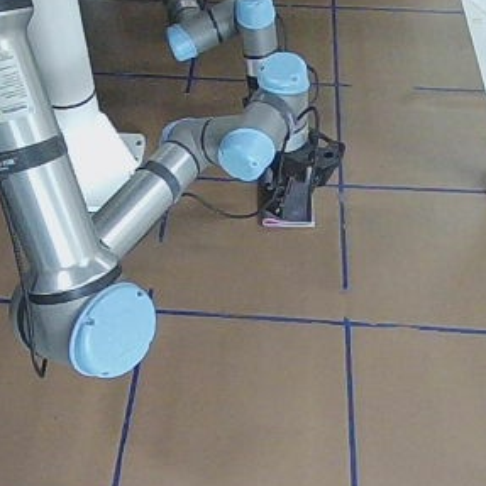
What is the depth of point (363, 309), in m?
1.258
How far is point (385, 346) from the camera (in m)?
1.207
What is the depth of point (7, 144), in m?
0.641
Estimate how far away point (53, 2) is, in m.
1.100
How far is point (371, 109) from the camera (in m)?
1.630
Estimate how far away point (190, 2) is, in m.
1.383
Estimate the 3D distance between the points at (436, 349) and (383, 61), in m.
0.972
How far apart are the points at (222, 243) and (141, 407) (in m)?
0.423
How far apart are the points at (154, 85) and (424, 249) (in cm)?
86.6
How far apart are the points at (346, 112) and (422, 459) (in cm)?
96.5
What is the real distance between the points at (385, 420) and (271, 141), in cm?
52.5
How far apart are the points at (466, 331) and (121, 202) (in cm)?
72.0
